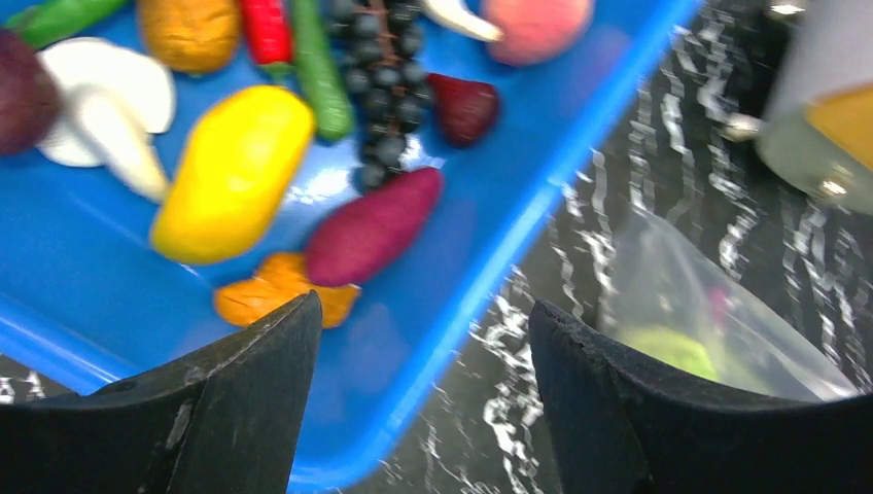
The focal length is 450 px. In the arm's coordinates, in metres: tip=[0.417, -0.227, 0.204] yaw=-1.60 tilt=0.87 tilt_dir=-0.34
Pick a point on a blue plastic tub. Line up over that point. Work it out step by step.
Blue plastic tub: at (107, 313)
Where the gripper would land: (353, 270)
Offset right in the picture: about -0.118 m
Offset up in the picture: about -0.012 m
Picture right, in the arm's axes = (cos(yaw), sin(yaw)) = (cos(-1.60), sin(-1.60)) = (-0.029, -1.000)
Picture up, in the arm's axes = (-sin(yaw), cos(yaw)) = (1.000, -0.029)
Move = offset right * picture right + offset up * picture up = -0.118 * (-0.029, -1.000) + (-0.012) * (1.000, -0.029) = (-0.009, 0.118) m
Goal = tip + move = (0.417, -0.227) + (-0.009, 0.118) = (0.408, -0.109) m
Length of the move = sqrt((-0.009)^2 + 0.118^2) = 0.118 m
Lined up before moving (within 0.02 m)? 0.118 >= 0.02, so no
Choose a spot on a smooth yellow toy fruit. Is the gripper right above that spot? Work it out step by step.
Smooth yellow toy fruit: at (249, 138)
Where the gripper would land: (353, 270)
Offset right in the picture: about -0.058 m
Offset up in the picture: about 0.076 m
Picture right, in the arm's axes = (cos(yaw), sin(yaw)) = (cos(-1.60), sin(-1.60)) = (-0.029, -1.000)
Picture up, in the arm's axes = (-sin(yaw), cos(yaw)) = (1.000, -0.029)
Move = offset right * picture right + offset up * picture up = -0.058 * (-0.029, -1.000) + 0.076 * (1.000, -0.029) = (0.078, 0.056) m
Goal = tip + move = (0.417, -0.227) + (0.078, 0.056) = (0.495, -0.171) m
Length of the move = sqrt(0.078^2 + 0.056^2) = 0.096 m
Lined up (within 0.02 m)? 0.096 >= 0.02, so no
